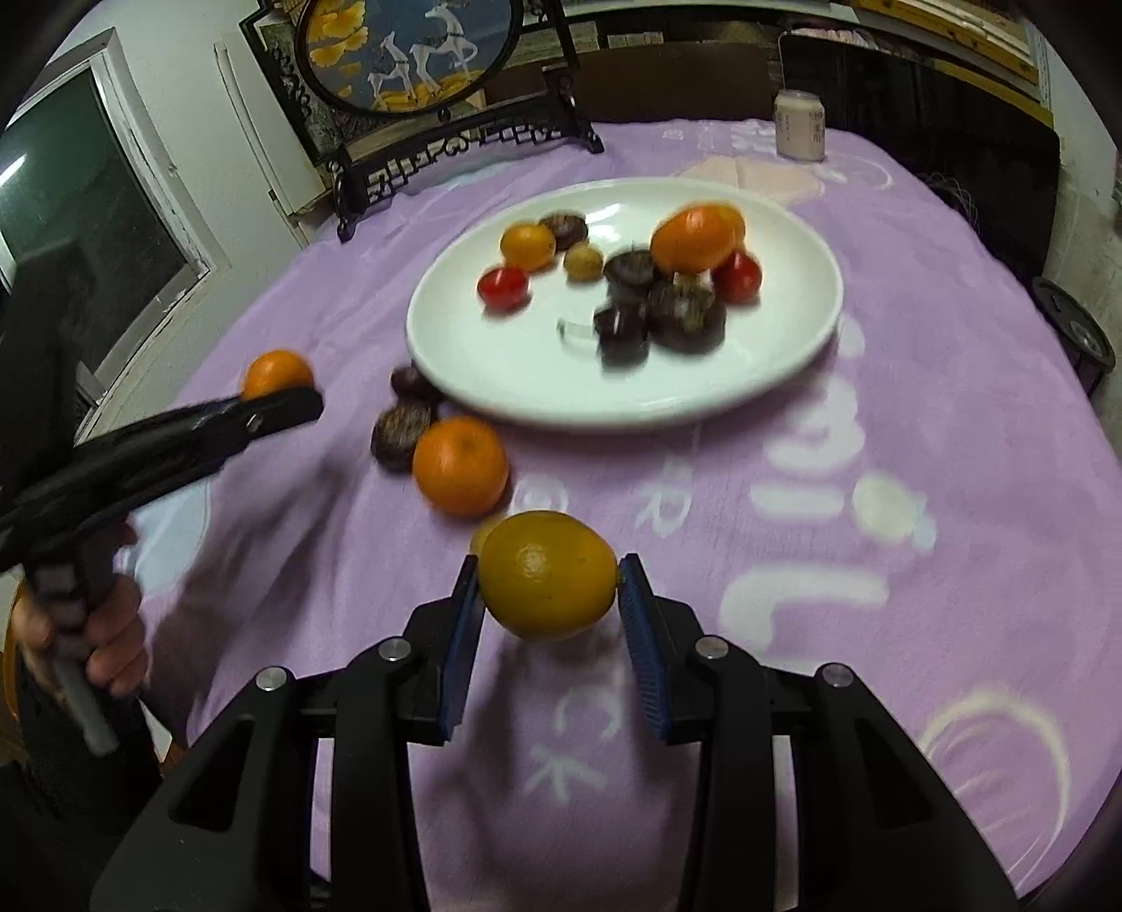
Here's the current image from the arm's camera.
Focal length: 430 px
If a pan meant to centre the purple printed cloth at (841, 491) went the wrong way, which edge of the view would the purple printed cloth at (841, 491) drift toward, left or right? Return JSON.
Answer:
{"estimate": "right"}
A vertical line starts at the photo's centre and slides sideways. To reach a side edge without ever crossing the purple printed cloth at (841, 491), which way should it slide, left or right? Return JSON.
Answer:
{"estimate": "left"}
